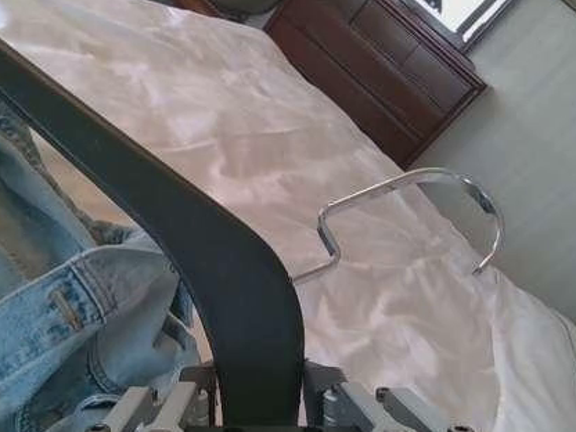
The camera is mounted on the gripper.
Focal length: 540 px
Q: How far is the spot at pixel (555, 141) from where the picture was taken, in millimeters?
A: About 3273 millimeters.
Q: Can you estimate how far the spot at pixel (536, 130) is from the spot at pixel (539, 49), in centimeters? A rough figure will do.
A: Straight line: 45 centimeters.
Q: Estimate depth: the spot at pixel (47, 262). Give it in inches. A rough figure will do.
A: 19 inches from the camera.
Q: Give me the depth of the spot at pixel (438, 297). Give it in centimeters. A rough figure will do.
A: It's 109 centimeters away.
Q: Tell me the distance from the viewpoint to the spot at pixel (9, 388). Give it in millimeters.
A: 324 millimeters.
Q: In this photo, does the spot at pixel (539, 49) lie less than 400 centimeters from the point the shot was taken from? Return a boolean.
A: true
